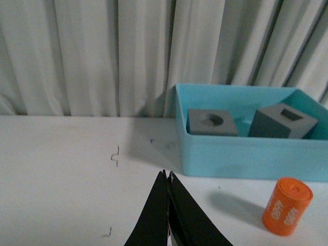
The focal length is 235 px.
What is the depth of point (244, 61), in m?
0.564
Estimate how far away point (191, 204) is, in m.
0.078
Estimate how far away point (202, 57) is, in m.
0.553
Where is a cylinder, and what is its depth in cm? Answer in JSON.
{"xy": [287, 206], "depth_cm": 32.4}
